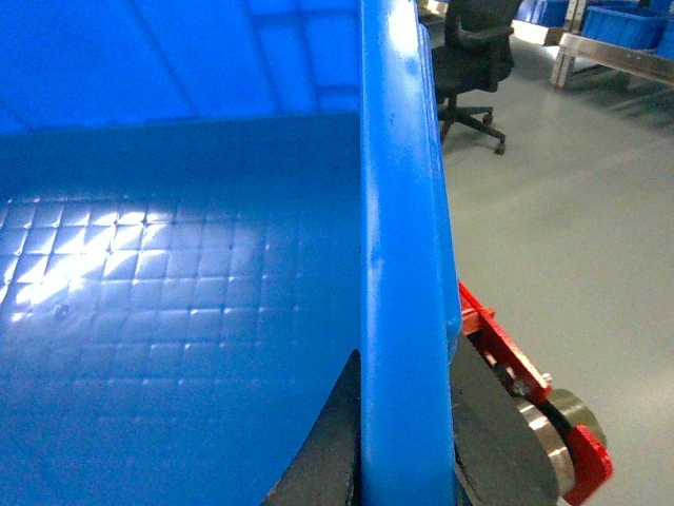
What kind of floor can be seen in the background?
It is a plain, smooth, greyish floor.
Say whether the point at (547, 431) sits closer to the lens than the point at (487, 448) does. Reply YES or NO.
NO
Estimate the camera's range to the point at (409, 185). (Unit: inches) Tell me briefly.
Close to 3.5 inches.
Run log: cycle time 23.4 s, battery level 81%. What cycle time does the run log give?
The run log gives a cycle time of 23.4 s.
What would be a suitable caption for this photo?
A close-up look into a glossy blue container, with an office chair in the background.
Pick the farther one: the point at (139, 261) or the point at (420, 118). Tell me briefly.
The point at (139, 261), I'd say.
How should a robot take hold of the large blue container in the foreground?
Grip it firmly by its thick rim and keep it level while moving it.
